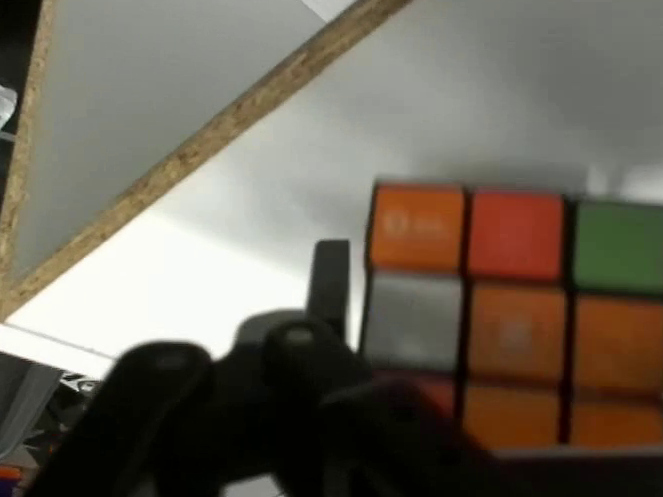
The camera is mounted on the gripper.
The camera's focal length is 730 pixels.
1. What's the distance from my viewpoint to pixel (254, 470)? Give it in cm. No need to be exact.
approx. 12 cm
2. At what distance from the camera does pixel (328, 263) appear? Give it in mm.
approx. 149 mm
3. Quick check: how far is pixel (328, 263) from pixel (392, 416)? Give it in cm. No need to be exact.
approx. 6 cm
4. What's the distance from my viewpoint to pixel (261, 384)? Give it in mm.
approx. 116 mm
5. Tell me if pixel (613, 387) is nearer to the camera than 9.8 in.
yep
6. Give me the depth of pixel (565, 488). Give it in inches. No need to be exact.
approx. 3 in
